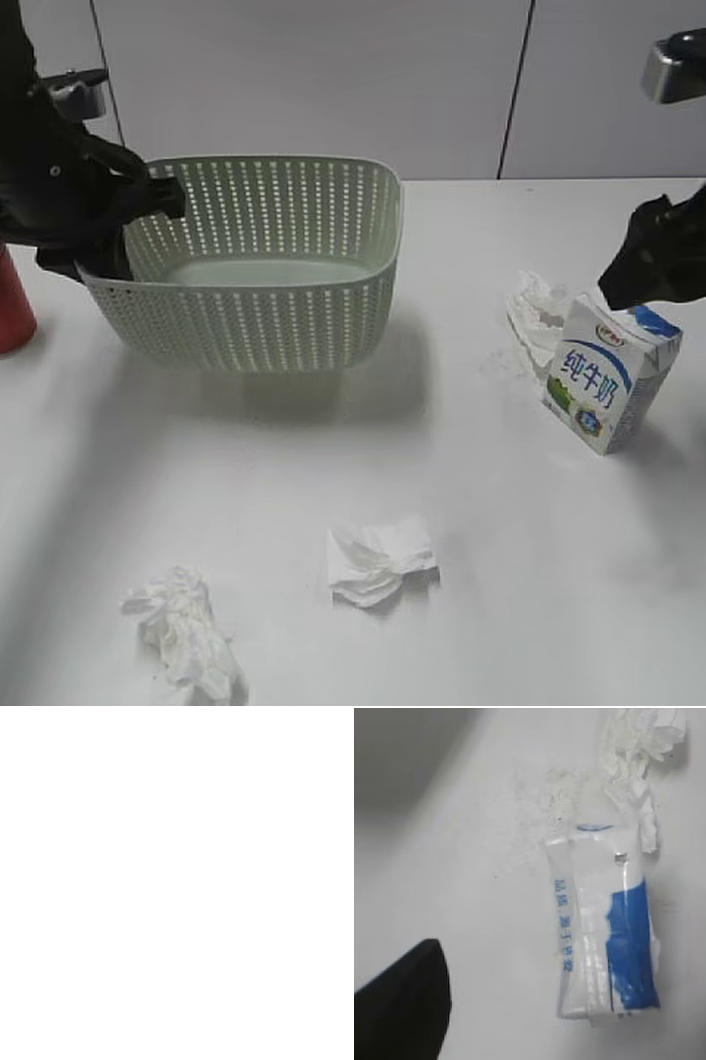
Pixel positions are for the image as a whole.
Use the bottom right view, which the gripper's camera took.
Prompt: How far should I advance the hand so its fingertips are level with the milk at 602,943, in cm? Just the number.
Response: 3.6

